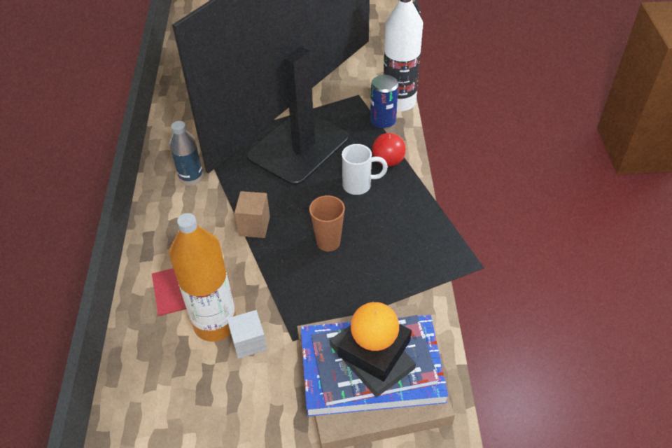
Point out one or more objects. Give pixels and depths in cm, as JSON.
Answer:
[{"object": "cube", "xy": [247, 334], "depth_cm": 129.6}, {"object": "cup", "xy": [327, 229], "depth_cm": 142.2}]

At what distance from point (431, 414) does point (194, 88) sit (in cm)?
72.7

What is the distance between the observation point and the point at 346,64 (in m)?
1.921

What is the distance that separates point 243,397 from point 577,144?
5.845ft

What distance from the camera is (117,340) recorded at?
135.9 centimetres

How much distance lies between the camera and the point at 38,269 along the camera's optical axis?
223.7 centimetres

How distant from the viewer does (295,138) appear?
1639 mm

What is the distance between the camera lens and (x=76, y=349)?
122.8 centimetres

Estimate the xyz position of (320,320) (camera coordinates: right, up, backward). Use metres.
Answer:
(-0.030, -0.191, -1.379)

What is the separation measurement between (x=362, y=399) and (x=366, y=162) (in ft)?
1.805

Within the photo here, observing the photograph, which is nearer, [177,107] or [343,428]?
[343,428]

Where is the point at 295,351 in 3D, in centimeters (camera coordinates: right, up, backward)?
(-7.9, -24.6, -133.5)

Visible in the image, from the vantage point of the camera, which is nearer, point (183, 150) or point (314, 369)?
point (314, 369)

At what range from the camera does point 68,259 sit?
7.422 ft

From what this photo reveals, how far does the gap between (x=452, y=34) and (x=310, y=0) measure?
171.1 cm

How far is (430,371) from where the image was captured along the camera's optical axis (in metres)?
1.212

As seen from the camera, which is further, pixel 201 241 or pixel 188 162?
pixel 188 162

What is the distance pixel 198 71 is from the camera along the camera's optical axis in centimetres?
127.6
